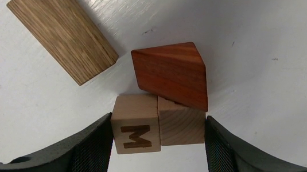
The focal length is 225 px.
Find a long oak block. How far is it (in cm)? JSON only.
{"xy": [62, 27], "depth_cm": 12.7}
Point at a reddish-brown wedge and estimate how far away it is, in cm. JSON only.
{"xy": [174, 73], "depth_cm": 12.9}
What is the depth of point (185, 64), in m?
0.12
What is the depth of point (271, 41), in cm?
14.9
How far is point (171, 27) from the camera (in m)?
0.14
